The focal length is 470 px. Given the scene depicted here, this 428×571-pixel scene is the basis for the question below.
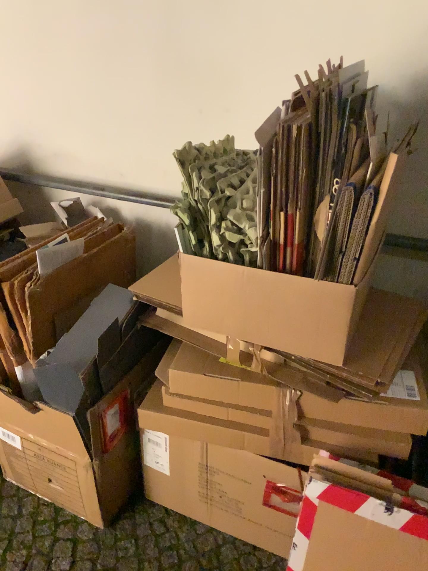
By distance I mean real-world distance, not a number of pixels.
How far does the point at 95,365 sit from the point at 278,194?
2.07ft

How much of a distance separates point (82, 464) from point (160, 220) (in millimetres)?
814

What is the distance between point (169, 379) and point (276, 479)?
1.28 ft

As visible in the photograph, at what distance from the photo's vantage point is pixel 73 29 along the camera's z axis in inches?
57.1

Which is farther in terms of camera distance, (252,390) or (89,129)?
(89,129)

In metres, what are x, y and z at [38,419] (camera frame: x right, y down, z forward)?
(-0.49, 0.40, 1.33)

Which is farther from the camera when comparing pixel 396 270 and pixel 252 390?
pixel 396 270

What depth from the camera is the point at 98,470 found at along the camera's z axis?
138 centimetres

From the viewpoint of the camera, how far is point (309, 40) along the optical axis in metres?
1.21

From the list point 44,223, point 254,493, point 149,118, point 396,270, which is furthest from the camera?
point 44,223

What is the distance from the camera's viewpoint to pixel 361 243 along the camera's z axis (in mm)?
883

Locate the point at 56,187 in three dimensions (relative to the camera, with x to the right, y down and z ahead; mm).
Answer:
(-581, -339, 1740)

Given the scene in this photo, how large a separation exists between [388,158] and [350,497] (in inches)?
25.4

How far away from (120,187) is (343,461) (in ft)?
3.66

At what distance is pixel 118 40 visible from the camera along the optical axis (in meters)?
1.41

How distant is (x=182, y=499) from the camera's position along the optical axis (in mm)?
1470

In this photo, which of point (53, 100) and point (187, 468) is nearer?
point (187, 468)

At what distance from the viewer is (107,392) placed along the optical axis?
126 centimetres

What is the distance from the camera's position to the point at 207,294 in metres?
1.06

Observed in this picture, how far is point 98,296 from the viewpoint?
53.3 inches

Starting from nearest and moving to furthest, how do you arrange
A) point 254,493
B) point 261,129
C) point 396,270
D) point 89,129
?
point 261,129 → point 254,493 → point 396,270 → point 89,129

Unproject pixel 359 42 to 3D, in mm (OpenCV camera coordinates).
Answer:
(363, -589, 1174)

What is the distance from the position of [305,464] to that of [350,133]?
2.45 feet
